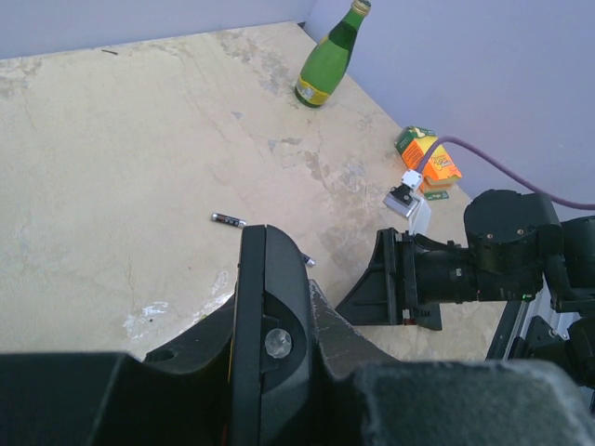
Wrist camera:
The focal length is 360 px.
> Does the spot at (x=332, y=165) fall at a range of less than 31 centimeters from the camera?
No
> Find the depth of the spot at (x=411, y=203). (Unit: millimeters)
Approximately 408 millimeters.
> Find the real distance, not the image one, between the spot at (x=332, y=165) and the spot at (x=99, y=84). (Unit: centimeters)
Looks like 35.1 centimeters.
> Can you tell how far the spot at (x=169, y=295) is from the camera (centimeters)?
About 37.3 centimeters.
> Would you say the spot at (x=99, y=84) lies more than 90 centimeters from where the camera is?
No
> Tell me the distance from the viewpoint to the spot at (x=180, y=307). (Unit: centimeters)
Its depth is about 37.2 centimeters.
